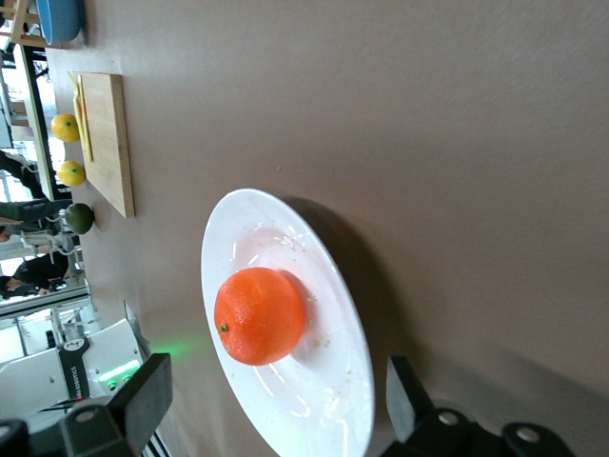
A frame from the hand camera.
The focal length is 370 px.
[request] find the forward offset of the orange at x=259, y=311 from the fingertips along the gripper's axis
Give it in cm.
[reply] About 9.5 centimetres.
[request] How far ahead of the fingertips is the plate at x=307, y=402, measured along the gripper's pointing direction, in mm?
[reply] About 126 millimetres.
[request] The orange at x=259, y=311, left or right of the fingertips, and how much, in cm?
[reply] 2.2 centimetres left.
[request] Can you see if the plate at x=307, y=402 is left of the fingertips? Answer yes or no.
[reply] No.
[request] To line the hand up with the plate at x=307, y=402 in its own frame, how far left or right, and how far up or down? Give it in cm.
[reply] 1.3 centimetres right, 9.7 centimetres down.
